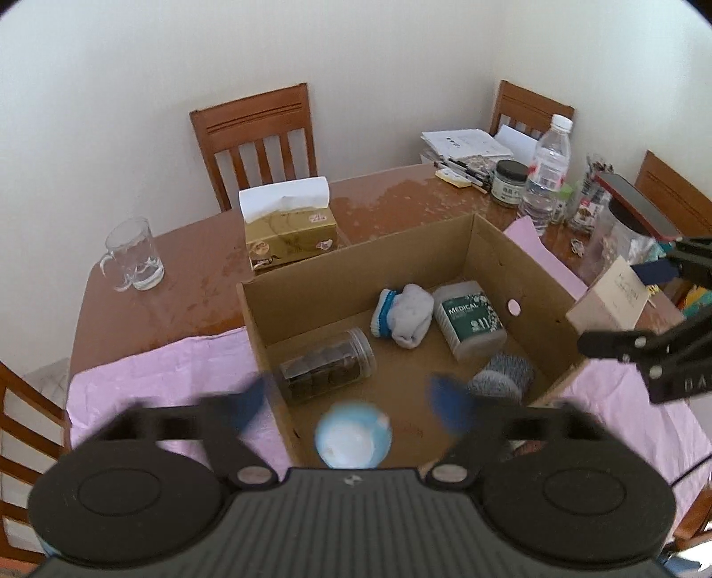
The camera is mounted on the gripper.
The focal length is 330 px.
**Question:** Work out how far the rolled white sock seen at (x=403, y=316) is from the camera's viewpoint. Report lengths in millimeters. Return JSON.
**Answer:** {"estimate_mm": 353}

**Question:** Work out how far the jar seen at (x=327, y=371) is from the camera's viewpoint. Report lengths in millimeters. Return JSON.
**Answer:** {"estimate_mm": 314}

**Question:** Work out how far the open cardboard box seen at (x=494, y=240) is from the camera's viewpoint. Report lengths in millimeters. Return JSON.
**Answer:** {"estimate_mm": 358}

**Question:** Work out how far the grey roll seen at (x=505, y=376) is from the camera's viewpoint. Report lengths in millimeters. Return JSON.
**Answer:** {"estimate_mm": 293}

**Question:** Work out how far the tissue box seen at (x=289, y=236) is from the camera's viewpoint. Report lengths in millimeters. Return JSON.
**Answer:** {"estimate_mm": 446}

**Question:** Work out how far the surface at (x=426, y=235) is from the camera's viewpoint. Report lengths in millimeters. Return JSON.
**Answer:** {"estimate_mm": 362}

